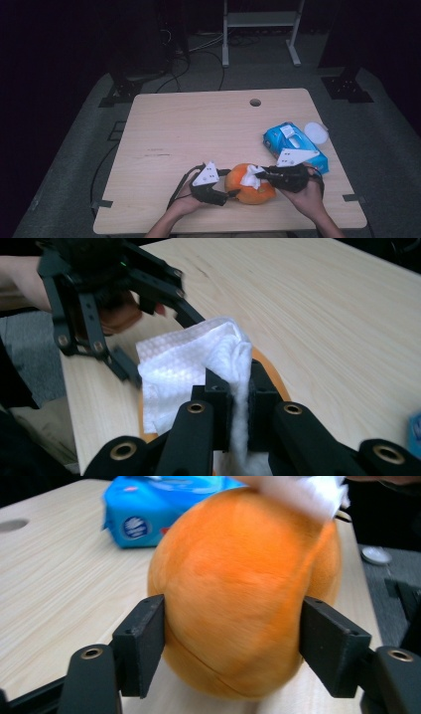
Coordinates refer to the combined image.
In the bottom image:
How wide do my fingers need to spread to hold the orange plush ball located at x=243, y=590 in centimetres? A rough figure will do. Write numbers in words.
seven centimetres
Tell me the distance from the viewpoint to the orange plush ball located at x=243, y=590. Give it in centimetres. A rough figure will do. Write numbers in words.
eight centimetres
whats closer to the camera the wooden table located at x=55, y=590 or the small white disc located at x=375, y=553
the wooden table
